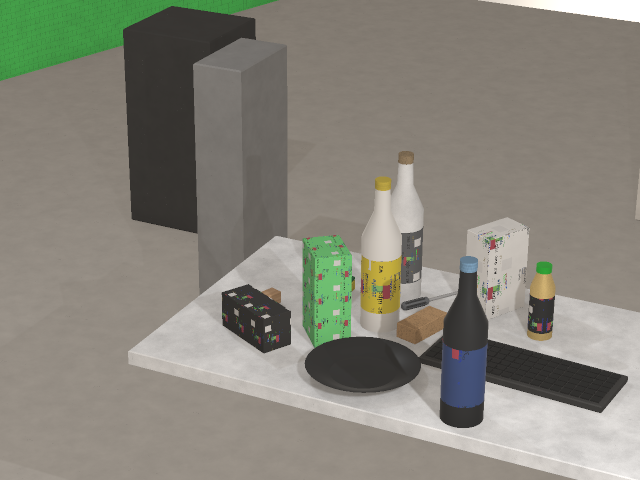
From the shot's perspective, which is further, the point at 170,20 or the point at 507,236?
the point at 170,20

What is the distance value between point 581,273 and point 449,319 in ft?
7.334

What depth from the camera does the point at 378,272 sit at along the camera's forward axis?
3.023m

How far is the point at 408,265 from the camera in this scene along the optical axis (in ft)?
10.381

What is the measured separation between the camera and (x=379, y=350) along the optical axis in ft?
9.800

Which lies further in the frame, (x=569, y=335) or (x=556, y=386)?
(x=569, y=335)

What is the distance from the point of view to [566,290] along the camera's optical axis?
474.9 cm

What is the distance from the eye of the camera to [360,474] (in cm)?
383.3

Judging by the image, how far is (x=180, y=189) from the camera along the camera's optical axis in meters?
5.066

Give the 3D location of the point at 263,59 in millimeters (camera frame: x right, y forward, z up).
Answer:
(-154, 4389, 493)

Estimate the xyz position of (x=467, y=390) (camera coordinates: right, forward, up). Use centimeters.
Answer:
(25.0, 272.6, -25.5)

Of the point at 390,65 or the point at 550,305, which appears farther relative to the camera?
the point at 390,65

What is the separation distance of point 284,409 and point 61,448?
0.575 meters

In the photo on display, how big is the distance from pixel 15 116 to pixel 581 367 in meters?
3.625

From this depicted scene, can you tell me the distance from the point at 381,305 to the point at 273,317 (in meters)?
0.216

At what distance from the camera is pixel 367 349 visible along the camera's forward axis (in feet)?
9.815

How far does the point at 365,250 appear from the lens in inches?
118.97

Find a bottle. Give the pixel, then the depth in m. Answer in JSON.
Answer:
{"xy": [541, 303], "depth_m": 3.017}
